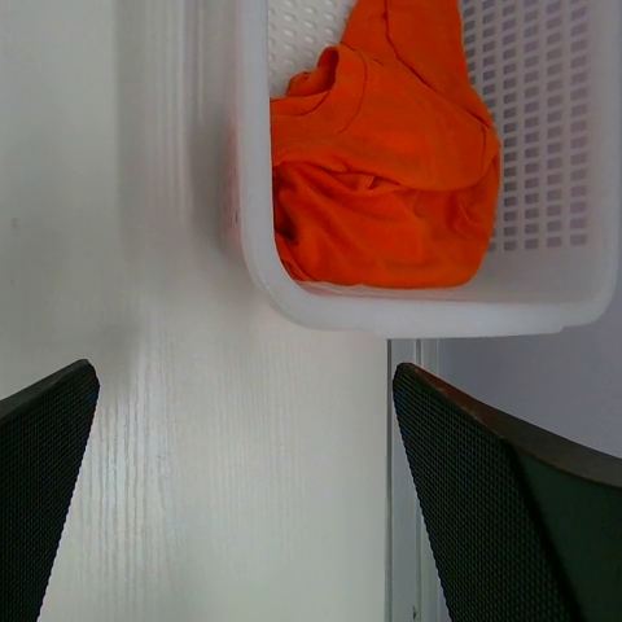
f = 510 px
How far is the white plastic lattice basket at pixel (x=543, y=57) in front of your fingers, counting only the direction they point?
26.6 cm
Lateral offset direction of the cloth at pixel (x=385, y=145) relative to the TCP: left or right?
right
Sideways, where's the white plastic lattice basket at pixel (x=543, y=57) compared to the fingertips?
right: 19.8 cm
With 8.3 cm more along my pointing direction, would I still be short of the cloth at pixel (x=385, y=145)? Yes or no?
yes
